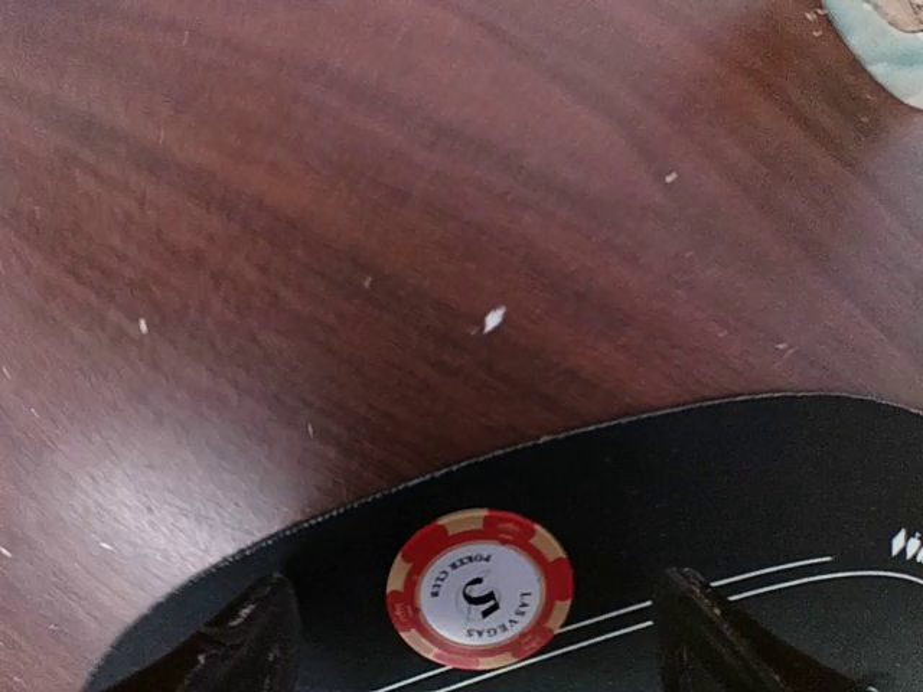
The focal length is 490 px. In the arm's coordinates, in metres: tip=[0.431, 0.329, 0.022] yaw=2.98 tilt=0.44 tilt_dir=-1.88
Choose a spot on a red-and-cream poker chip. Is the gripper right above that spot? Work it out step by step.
Red-and-cream poker chip: pixel (482, 580)
Going straight down, the gripper lands at: (475, 598)
Offset right in the picture ≈ 0.002 m
Offset up in the picture ≈ 0.004 m
Picture right, in the arm's axes = (cos(yaw), sin(yaw)) = (cos(2.98), sin(2.98)) = (-0.987, 0.161)
Picture up, in the arm's axes = (-sin(yaw), cos(yaw)) = (-0.161, -0.987)
Move = offset right × picture right + offset up × picture up = 0.002 × (-0.987, 0.161) + 0.004 × (-0.161, -0.987) = (-0.003, -0.004) m
Goal = tip + move = (0.431, 0.329) + (-0.003, -0.004) = (0.428, 0.325) m
Distance to move = √((-0.003)² + (-0.004)²) = 0.005 m
Lined up (within 0.02 m)? 0.005 < 0.02, so yes
